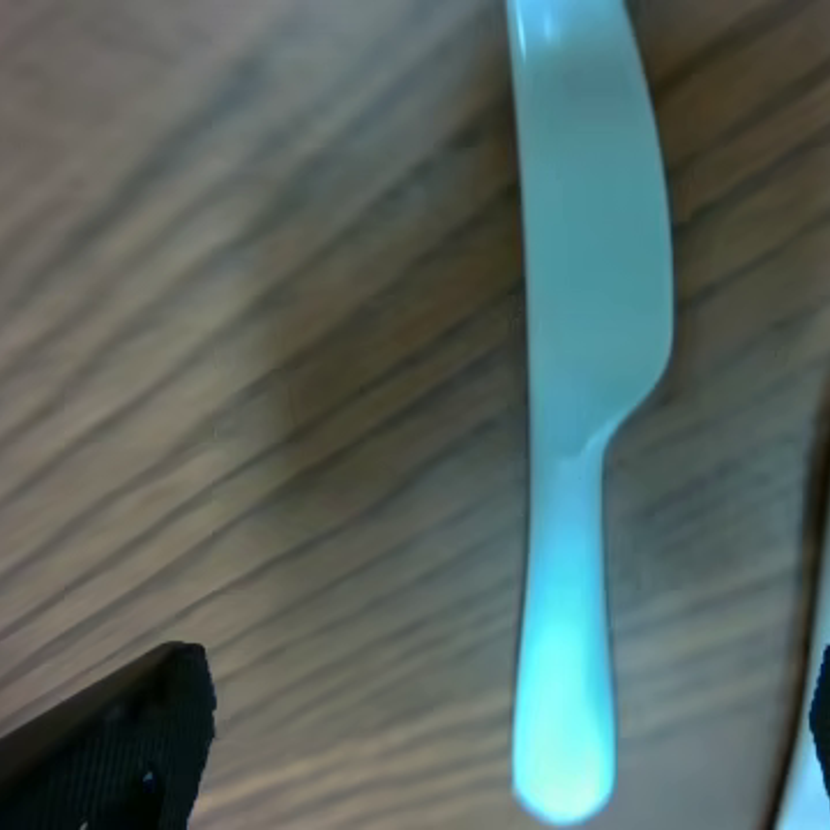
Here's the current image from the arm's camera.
**which direction should the robot hand go, and how much, to face the white plastic utensil seen at (595, 222) straight on
Report lengths in inches. Format: JSON Count right and down as positive.**
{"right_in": 0.6, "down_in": -2.0}

**Please estimate how far the white plastic utensil seen at (595, 222) lies ahead of the gripper tips along its pointing axis. Report lengths in inches. Format: JSON**
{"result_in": 1.7}

